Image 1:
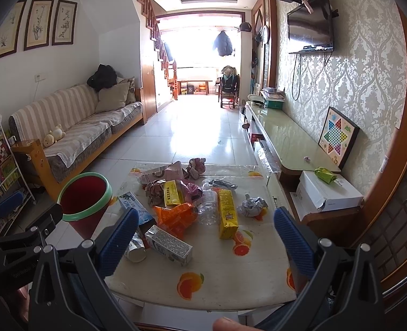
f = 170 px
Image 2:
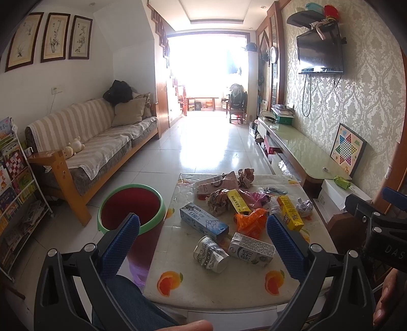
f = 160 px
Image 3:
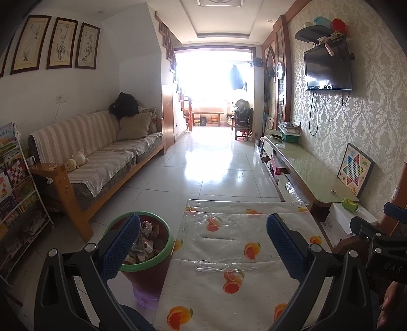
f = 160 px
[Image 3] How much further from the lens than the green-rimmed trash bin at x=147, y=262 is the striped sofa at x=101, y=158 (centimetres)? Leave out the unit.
95.2

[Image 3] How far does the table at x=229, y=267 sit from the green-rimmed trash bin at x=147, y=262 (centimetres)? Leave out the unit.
21.9

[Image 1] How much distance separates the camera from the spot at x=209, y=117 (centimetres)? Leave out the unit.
264.9

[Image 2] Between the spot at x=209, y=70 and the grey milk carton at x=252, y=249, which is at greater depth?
spot at x=209, y=70

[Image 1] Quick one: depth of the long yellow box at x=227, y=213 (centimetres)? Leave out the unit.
39.4

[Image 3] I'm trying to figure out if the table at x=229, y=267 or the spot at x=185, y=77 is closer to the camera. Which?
table at x=229, y=267

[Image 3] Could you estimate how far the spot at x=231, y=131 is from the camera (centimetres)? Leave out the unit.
394.4

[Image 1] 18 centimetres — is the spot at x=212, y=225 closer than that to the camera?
no

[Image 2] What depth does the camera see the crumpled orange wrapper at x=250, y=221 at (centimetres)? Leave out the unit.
36.4

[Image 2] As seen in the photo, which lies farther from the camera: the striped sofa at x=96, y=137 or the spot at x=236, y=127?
spot at x=236, y=127

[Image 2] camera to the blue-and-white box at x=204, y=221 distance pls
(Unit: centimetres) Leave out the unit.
40.5

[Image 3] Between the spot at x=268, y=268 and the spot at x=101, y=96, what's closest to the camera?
spot at x=268, y=268

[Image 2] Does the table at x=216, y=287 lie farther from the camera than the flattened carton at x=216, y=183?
no

